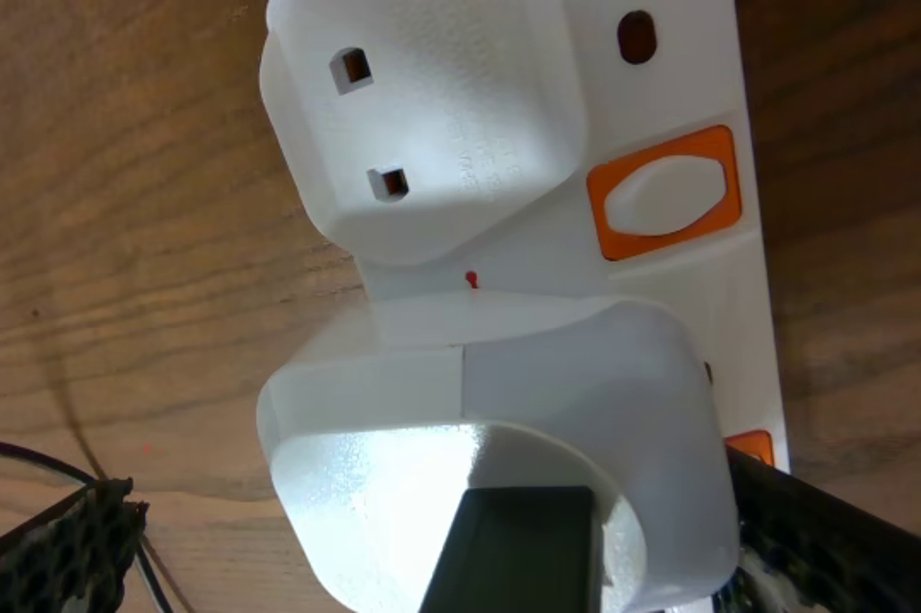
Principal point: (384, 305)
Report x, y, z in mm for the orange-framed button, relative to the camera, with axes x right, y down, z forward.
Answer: (42, -17, 82)
